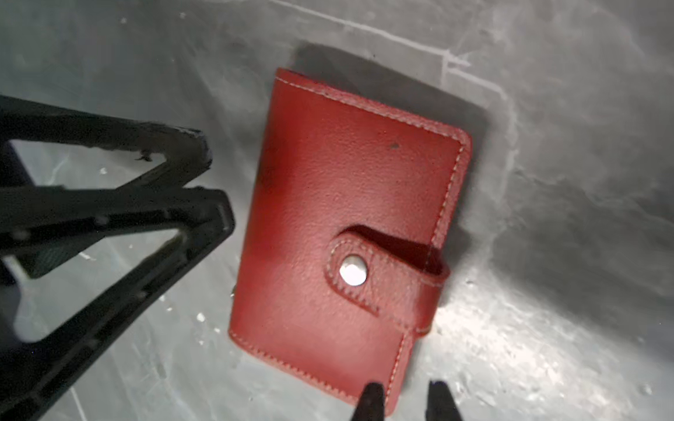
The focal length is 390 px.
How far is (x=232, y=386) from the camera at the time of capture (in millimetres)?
204

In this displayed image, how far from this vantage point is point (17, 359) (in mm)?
112

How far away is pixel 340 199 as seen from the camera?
13.3 cm

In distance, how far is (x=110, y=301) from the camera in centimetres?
12.1

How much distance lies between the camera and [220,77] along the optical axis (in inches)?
6.86

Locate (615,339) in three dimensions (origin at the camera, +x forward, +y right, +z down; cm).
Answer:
(11.2, 8.6, 3.7)

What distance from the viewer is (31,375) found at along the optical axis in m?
0.114

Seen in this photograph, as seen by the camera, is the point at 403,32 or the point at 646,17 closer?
the point at 646,17

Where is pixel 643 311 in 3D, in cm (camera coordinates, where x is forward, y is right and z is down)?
(10.7, 9.1, 2.8)

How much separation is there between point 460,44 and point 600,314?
0.091 m

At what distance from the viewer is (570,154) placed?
0.109 metres

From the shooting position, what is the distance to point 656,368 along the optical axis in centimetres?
10.8

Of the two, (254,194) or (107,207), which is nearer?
(107,207)

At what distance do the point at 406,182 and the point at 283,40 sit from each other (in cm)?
7.6

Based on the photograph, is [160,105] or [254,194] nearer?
[254,194]

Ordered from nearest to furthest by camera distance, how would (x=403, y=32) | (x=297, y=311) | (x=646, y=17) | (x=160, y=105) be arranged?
(x=646, y=17) < (x=403, y=32) < (x=297, y=311) < (x=160, y=105)

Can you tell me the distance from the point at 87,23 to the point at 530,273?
0.235 metres

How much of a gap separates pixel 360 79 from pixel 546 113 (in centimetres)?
6.5

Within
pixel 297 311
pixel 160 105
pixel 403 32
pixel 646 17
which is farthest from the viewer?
pixel 160 105

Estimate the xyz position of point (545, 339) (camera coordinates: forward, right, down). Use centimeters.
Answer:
(12.3, 6.9, 3.9)

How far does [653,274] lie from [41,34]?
305mm

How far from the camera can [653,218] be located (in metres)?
0.101

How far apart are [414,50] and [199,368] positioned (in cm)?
17.8
